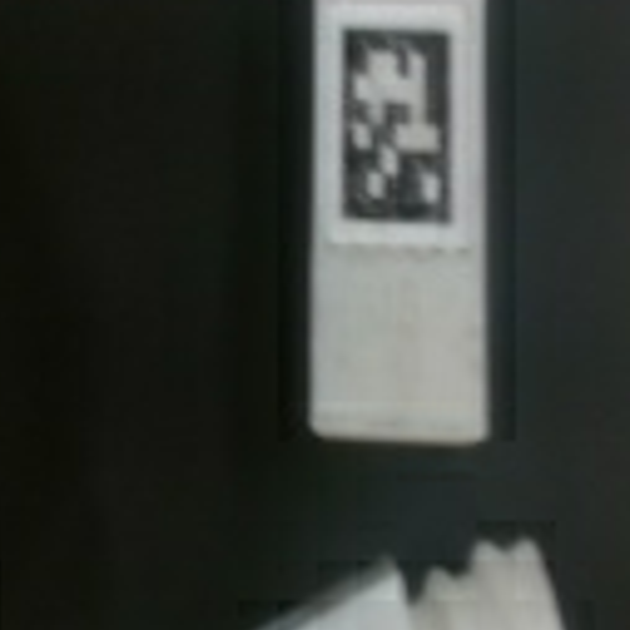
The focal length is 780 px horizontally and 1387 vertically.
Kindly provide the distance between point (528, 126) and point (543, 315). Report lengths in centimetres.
~2.3 centimetres
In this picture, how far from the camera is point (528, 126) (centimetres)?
It's 16.9 centimetres away.
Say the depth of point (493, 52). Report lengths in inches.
Point (493, 52) sits about 6.7 inches away.
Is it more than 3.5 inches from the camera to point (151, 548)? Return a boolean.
True
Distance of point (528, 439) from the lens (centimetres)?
That's 16.4 centimetres.
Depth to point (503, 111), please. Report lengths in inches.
About 6.7 inches from the camera.
